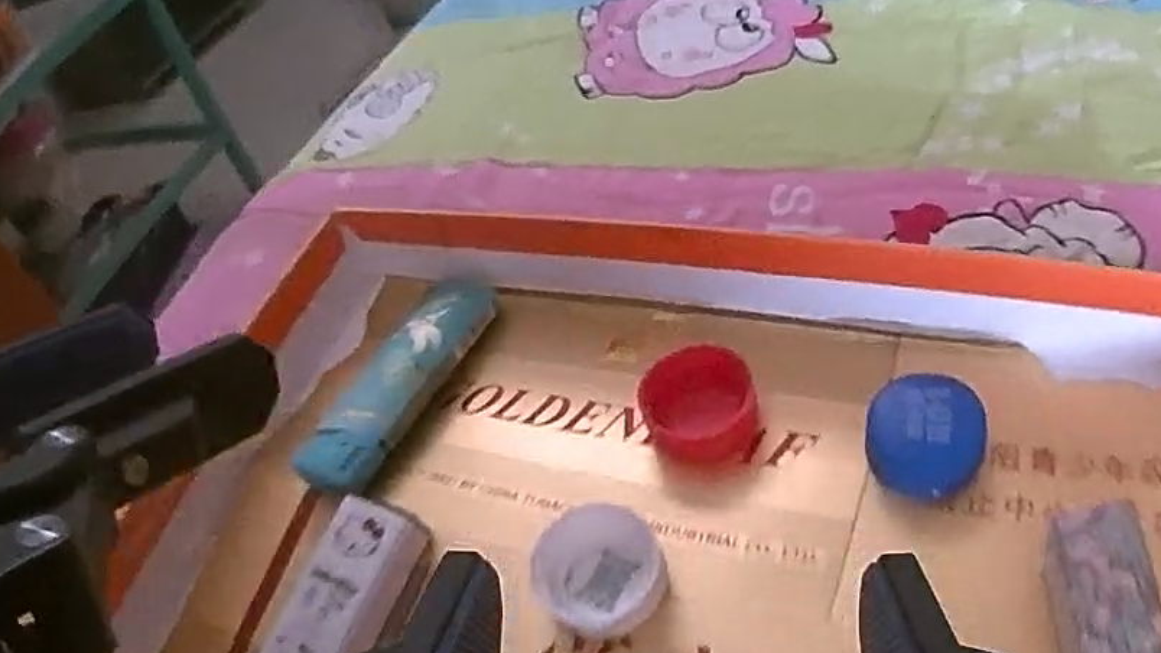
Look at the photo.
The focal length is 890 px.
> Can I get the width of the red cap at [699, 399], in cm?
2.9 cm
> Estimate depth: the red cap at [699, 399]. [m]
0.232 m
